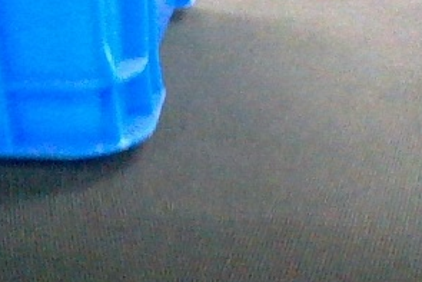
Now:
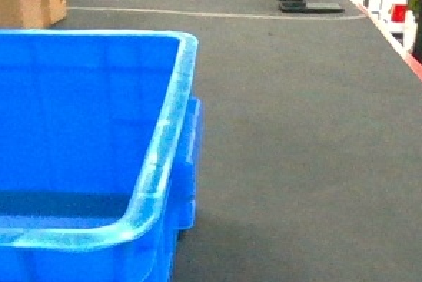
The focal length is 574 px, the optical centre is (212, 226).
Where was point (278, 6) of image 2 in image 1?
out of view
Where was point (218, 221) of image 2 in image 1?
[223, 16]
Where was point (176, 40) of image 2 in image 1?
out of view
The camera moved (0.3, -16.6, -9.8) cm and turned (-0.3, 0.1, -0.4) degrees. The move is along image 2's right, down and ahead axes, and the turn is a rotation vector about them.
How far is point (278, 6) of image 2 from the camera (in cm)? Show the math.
Match in image 1: out of view, so can't triangulate
Depth by eye ≈ 149.2 cm
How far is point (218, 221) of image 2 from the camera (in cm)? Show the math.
Match in image 1: (223, 16)
Lens distortion: small
Corrected for the turn = (223, 16) rotated by (0.3, -0.1, 0.4) degrees = (223, 13)
Parallax in y = 13 - 221 = -208 px
Pixels from centre = 13 - 226 = -213 px
Depth = (focal length · move down - pixels from centre · move ahead) / parallax = (574 · (-16.6) - (-213) · (-9.8)) / (-208) = (-9528.4 - 2087.4) / (-208) = -11615.8 / (-208) = 55.8 cm
